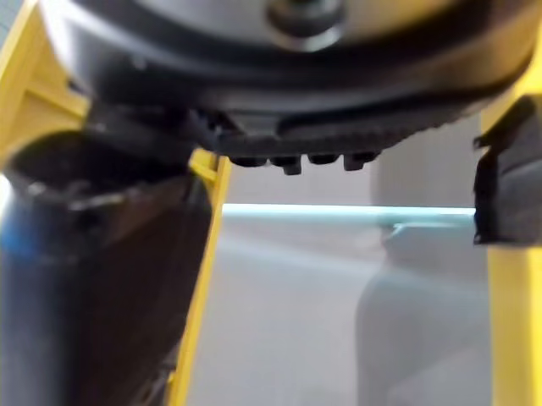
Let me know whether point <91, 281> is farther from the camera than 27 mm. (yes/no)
yes

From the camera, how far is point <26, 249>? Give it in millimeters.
42 mm

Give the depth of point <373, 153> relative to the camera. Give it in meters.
0.089 m

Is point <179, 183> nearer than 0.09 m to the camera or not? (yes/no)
yes

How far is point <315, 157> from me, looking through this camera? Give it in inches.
3.7 in

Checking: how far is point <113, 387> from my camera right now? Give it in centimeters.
5.4 cm

